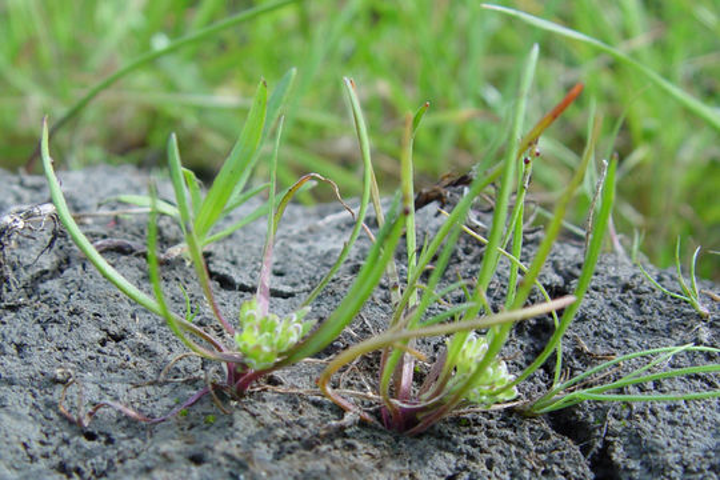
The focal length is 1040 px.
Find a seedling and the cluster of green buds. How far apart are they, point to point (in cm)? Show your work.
Seedling: at (466, 344), depth ≈ 12.7 cm
Cluster of green buds: at (268, 334), depth ≈ 12.3 cm
Difference in the image plane ≈ 2.4 cm
Depth difference = 12.7 - 12.3 = 0.4 cm
Total distance = √(difference in the image plane² + depth difference²) = √(2.4² + 0.4²) = 2.4 cm
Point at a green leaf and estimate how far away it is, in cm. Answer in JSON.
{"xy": [234, 164], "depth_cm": 14.4}
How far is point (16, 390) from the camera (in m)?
0.134
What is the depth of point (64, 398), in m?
0.132
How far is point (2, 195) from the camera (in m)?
0.191
